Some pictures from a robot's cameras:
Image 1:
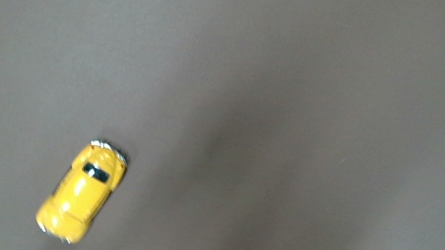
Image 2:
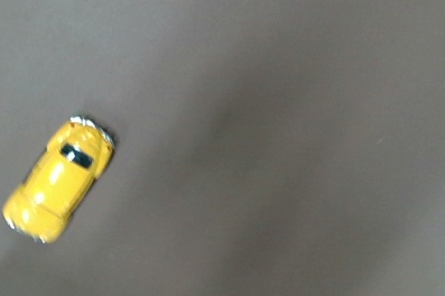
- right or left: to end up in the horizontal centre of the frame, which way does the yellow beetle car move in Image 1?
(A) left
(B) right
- B
